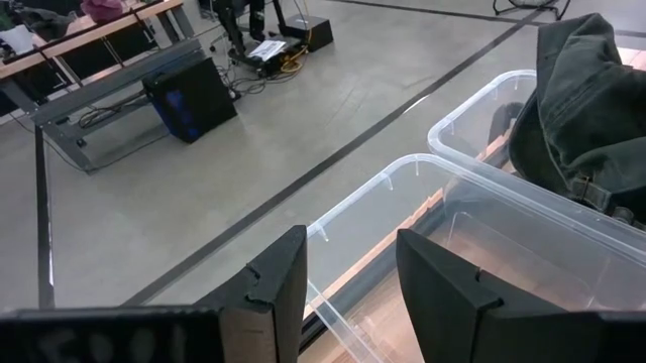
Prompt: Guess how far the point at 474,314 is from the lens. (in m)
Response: 0.061 m

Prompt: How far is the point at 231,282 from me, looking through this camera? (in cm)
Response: 6.7 cm

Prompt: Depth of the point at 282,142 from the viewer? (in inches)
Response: 86.2 in

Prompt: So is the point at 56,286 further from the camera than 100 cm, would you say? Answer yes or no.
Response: yes

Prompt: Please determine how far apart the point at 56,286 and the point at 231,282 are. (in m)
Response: 2.214 m

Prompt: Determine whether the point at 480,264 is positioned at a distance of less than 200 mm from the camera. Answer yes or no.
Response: no

